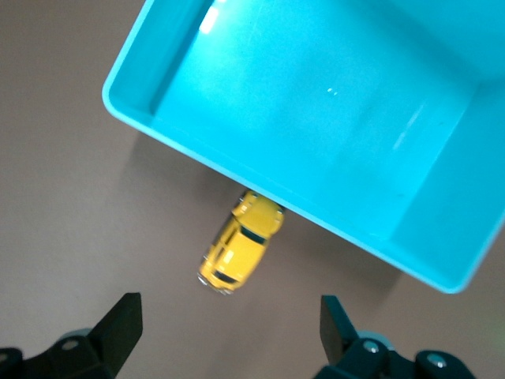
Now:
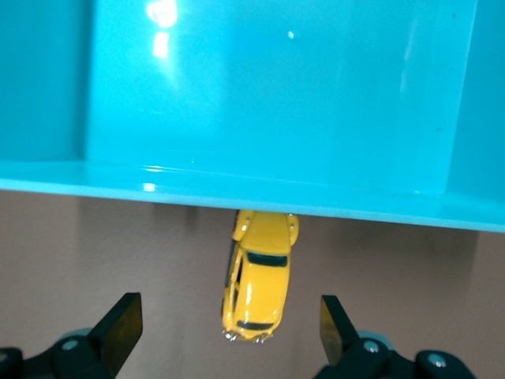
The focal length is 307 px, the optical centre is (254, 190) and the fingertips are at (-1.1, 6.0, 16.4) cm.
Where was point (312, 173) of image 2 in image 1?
[305, 189]
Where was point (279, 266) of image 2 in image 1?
[258, 243]
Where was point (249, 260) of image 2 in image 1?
[241, 232]
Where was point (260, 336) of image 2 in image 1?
[224, 289]
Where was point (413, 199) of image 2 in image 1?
[366, 235]
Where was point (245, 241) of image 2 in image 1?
[242, 217]
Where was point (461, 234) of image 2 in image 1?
[390, 270]
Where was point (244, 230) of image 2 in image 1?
[243, 210]
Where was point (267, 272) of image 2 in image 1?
[250, 244]
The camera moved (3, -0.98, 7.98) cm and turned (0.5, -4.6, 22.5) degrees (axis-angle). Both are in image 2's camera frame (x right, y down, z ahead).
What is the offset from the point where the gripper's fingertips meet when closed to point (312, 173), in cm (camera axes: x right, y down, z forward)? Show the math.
In image 1: (305, 189)
Lens distortion: small
Corrected for the turn = (305, 189) rotated by (-0.5, 4.6, -22.5) degrees = (326, 167)
Parallax in x = 326 - 312 = 14 px
Pixels from centre = 326 - 254 = 72 px
Depth = (focal length * move right - pixels from centre * move ahead) / parallax = (307 * 3 - 72 * 7.98) / 14 = (921 - 574.56) / 14 = 346.44 / 14 = 24.7 cm
Right of the camera = (x - centre x) * depth / focal length = (312 - 254) * 24.7 / 307 = 4.7 cm
Down from the camera = (y - centre y) * depth / focal length = (173 - 190) * 24.7 / 307 = -1.4 cm
Offset = (right, down, depth) - fingertips = (4.7, -1.4, 24.7) - (-1.1, 6.0, 16.4) = (5.8, -7.4, 8.3) cm
Is that point where the fingertips would close? no
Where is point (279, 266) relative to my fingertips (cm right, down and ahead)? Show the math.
In image 1: (258, 243)
Lens distortion: small
Corrected for the turn = (258, 243) rotated by (-0.5, 4.6, -22.5) degrees = (303, 236)
Parallax in y = 236 - 266 = -30 px
Pixels from centre = 236 - 190 = 46 px
Depth = (focal length * move down - pixels from centre * move ahead) / parallax = (307 * (-0.98) - 46 * 7.98) / (-30) = (-300.86 - 367.08) / (-30) = -667.94 / (-30) = 22.3 cm
Right of the camera = (x - centre x) * depth / focal length = (279 - 254) * 22.3 / 307 = 1.8 cm
Down from the camera = (y - centre y) * depth / focal length = (266 - 190) * 22.3 / 307 = 5.5 cm
Offset = (right, down, depth) - fingertips = (1.8, 5.5, 22.3) - (-1.1, 6.0, 16.4) = (2.9, -0.5, 5.9) cm
Is that point where the fingertips would close? no
